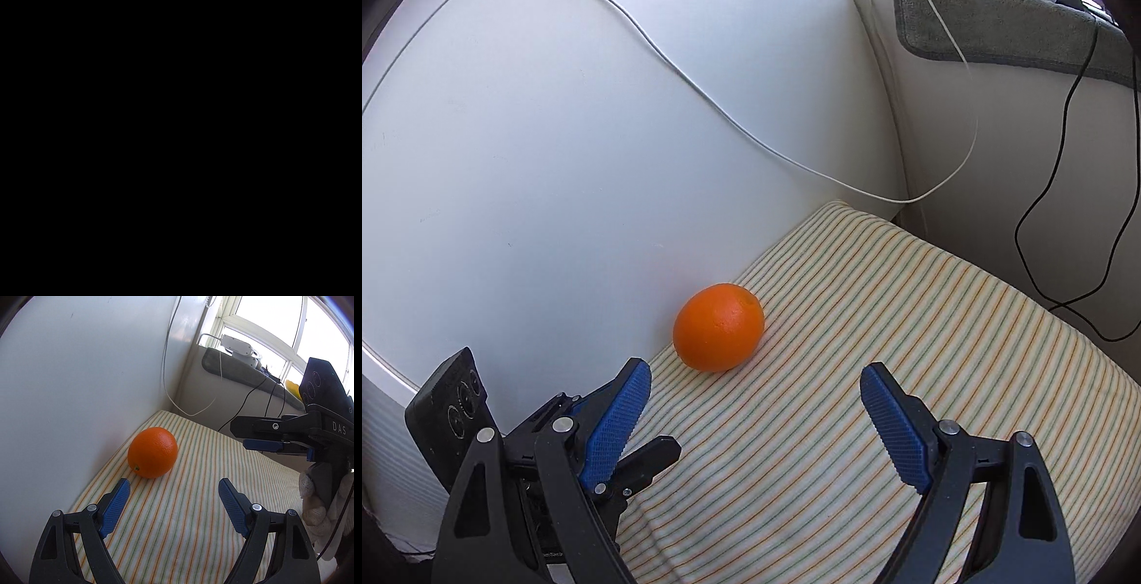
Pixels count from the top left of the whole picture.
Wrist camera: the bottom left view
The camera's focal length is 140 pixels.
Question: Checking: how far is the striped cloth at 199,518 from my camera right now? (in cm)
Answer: 15.4

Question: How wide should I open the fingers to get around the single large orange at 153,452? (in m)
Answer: 0.060

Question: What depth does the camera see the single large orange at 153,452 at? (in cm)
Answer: 15.3

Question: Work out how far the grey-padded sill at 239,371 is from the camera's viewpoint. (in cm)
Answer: 35.1

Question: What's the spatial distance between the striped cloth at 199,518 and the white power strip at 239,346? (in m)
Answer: 0.482

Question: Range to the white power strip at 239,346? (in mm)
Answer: 329

